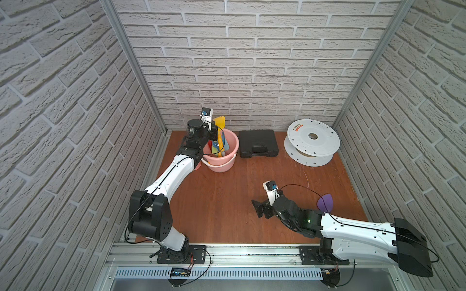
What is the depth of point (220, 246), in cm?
78.5
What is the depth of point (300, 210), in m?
0.604
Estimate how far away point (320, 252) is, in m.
0.673
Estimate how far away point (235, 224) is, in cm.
83.9
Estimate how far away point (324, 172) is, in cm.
102.4
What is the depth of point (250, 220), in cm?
85.1
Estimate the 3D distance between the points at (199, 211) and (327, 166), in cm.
77.3
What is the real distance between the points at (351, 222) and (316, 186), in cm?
46.0
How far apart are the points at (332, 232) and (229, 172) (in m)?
0.603
